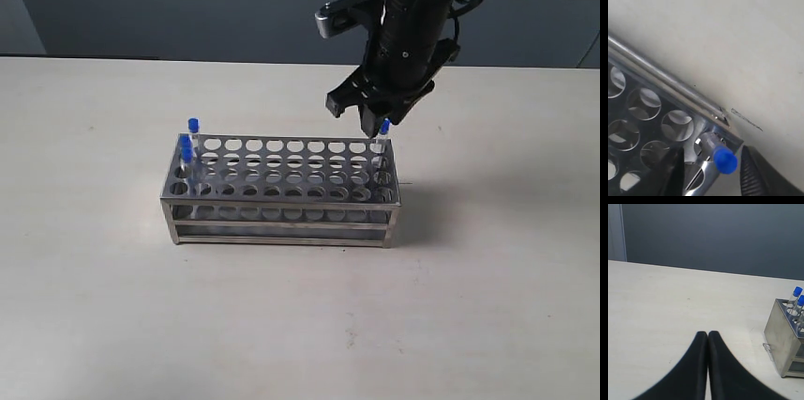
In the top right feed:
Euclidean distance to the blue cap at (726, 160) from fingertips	0.007 m.
